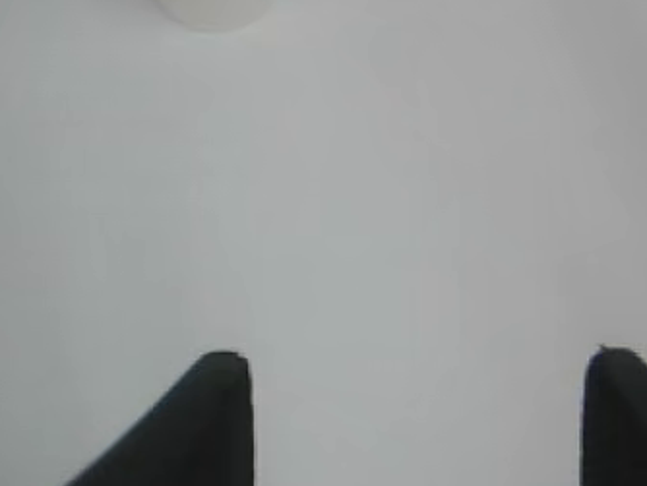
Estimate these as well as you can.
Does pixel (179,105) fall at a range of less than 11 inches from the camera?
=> no
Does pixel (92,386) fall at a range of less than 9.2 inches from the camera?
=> no
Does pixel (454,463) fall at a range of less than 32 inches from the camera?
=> yes
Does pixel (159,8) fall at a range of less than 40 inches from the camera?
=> yes
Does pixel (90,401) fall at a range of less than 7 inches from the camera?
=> no
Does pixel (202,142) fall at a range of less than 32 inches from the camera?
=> yes
